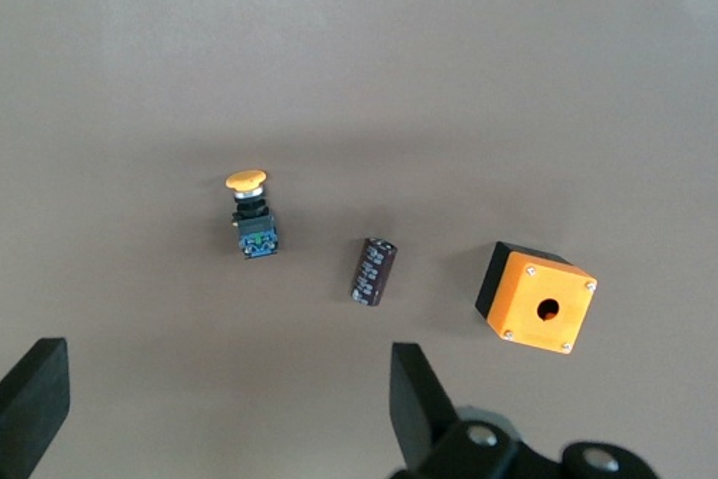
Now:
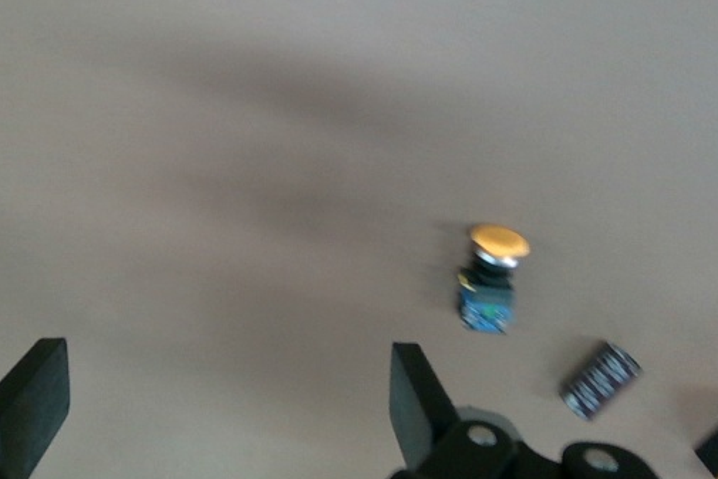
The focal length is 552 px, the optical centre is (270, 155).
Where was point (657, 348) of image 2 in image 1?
[411, 231]
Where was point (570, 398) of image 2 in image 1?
[355, 292]
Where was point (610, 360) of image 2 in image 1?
[370, 250]
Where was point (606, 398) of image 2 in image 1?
[376, 281]
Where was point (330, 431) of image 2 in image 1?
[188, 389]
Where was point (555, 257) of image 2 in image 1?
[302, 182]
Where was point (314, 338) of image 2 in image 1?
[144, 310]
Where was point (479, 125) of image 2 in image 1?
[202, 95]
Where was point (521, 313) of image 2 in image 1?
[296, 236]
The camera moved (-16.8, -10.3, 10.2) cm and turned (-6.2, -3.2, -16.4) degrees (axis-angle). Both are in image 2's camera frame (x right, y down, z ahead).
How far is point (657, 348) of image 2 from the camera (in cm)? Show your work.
Same point in image 1: (411, 231)
Lens distortion: small
Without the rotation = (411, 231) rotated by (6.2, 3.2, 16.4) degrees = (423, 213)
Parallax in x = 423 − 657 = -234 px
Pixels from centre = 423 − 270 = 153 px
Depth = (focal length × move right − pixels from centre × move ahead) ÷ parallax = (552 × (-16.8) − 153 × 10.2) ÷ (-234) = (-9273.6 − 1560.6) ÷ (-234) = -10834.2 ÷ (-234) = 46.3 cm
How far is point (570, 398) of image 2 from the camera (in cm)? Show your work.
Same point in image 1: (355, 292)
Lens distortion: small
Without the rotation = (355, 292) rotated by (6.2, 3.2, 16.4) degrees = (351, 254)
Parallax in x = 351 − 570 = -219 px
Pixels from centre = 351 − 270 = 81 px
Depth = (focal length × move right − pixels from centre × move ahead) ÷ parallax = (552 × (-16.8) − 81 × 10.2) ÷ (-219) = (-9273.6 − 826.2) ÷ (-219) = -10099.8 ÷ (-219) = 46.1 cm
